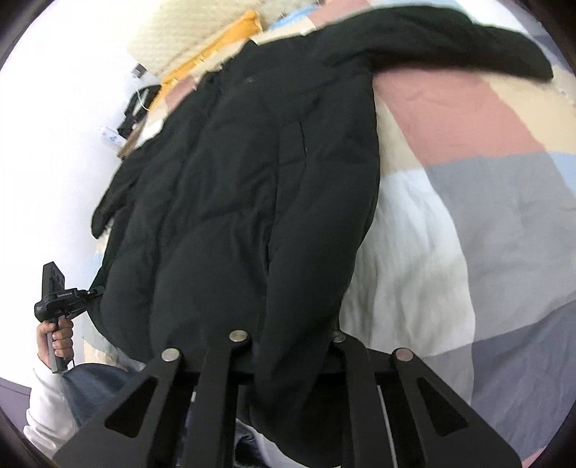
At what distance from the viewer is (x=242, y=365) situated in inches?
2.79

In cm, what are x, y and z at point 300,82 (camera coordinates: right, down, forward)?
(2.1, -22.6, 26.8)

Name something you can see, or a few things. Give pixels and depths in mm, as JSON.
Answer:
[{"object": "patchwork quilt", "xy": [450, 118], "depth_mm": 182}, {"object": "black jacket", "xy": [244, 187], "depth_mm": 234}]

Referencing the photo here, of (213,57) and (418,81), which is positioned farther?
(213,57)

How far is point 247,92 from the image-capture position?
1.062 ft

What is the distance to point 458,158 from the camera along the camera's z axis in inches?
6.58

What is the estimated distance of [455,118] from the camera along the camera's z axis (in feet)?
0.586

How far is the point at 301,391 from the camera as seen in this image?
0.065m

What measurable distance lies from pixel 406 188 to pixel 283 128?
157 millimetres

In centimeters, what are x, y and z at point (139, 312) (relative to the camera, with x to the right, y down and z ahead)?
(-19.8, 10.2, 24.2)

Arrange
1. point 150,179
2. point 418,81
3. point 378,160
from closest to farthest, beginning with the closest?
point 378,160 < point 418,81 < point 150,179

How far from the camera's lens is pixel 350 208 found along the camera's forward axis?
138 millimetres

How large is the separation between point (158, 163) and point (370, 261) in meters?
0.460

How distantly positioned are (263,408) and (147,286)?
0.866 ft

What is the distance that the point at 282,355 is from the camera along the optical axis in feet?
0.238

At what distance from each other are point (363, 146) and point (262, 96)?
8.16 inches

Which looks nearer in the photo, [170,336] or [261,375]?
[261,375]

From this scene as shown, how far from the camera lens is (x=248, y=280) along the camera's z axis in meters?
0.188
